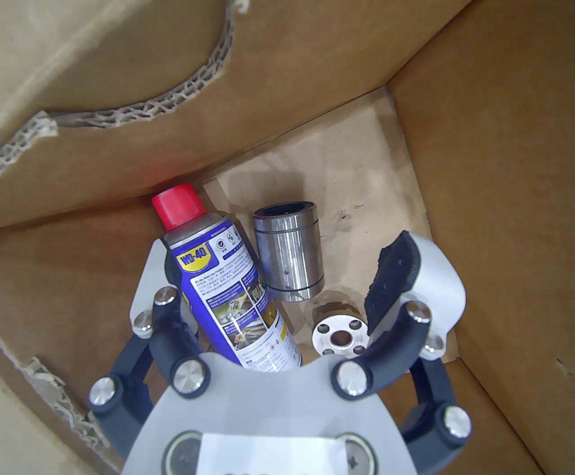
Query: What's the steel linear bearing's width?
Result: 4.8 cm
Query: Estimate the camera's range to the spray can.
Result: 15.5 cm
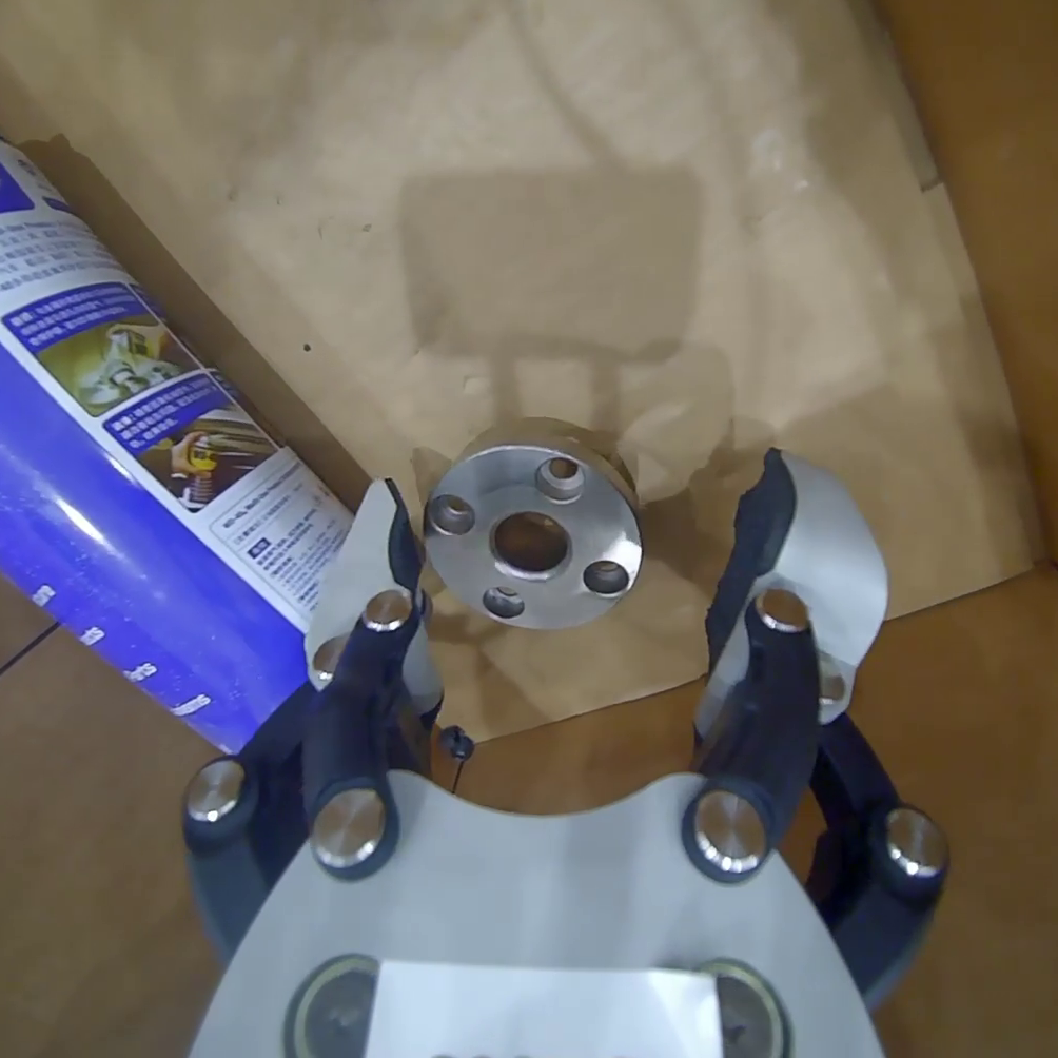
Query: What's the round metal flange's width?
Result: 4.8 cm
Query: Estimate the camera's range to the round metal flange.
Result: 11.7 cm
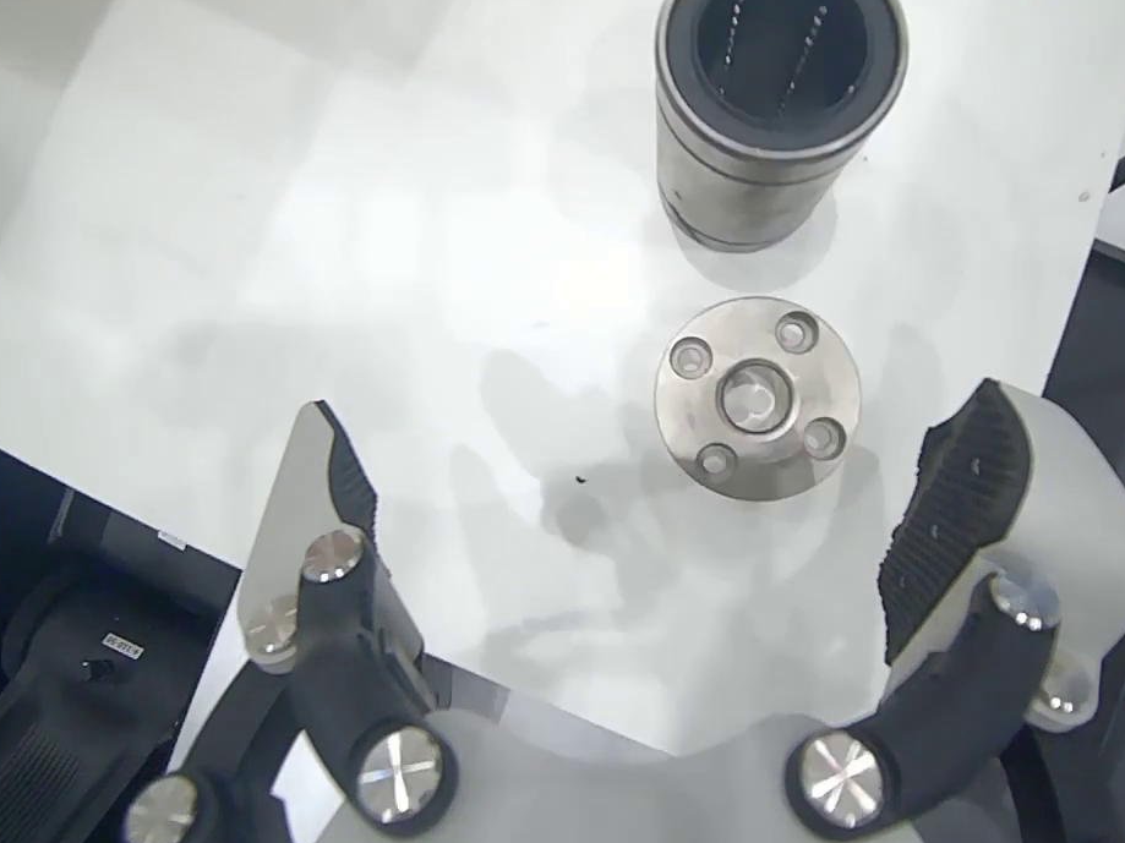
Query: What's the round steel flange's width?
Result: 6.0 cm
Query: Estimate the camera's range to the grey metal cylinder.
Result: 15.1 cm
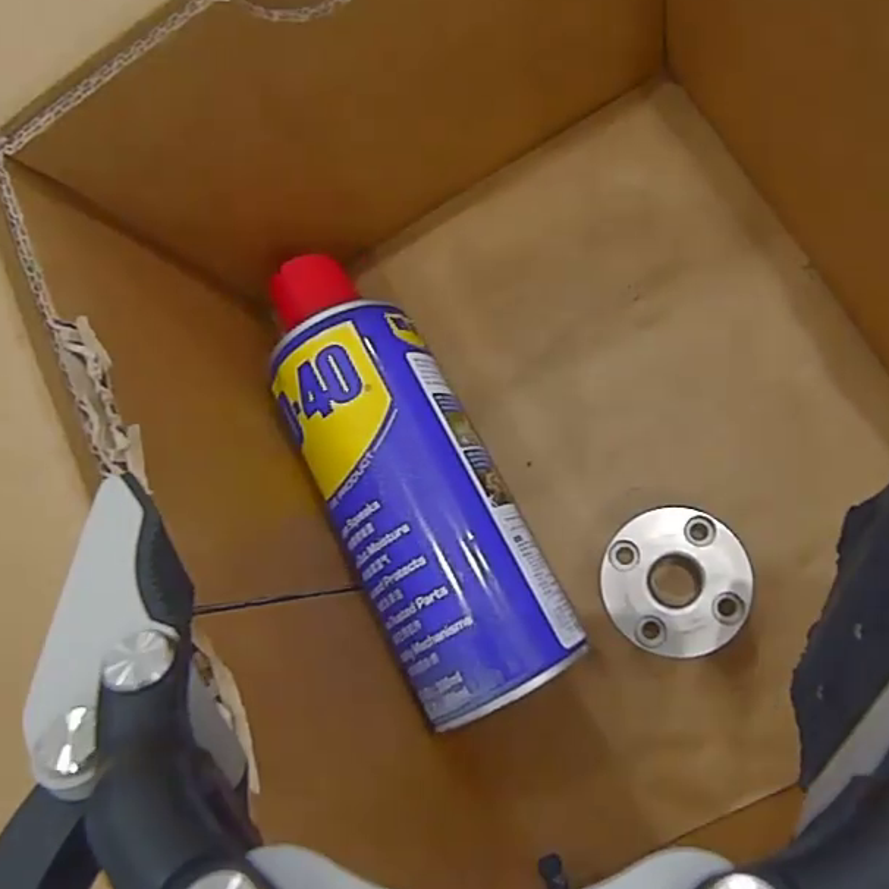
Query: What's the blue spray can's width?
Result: 6.2 cm
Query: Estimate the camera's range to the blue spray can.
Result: 24.5 cm
